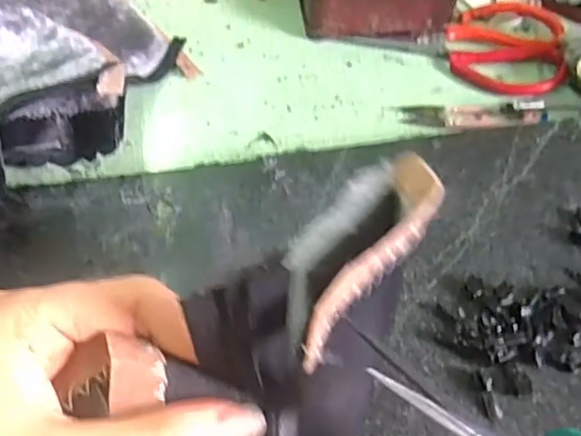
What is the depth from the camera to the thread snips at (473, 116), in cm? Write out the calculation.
Edge pixels: (401, 119), (548, 114)
Real size across the line of sight ≈ 11.2 cm
Size in the image = √((548 - 401)² + (119 - 114)²) = 147 px
Focal length ≈ 620 px
Depth = focal length · real size / size in the image = 620 · 11.2 / 147 = 47.2 cm
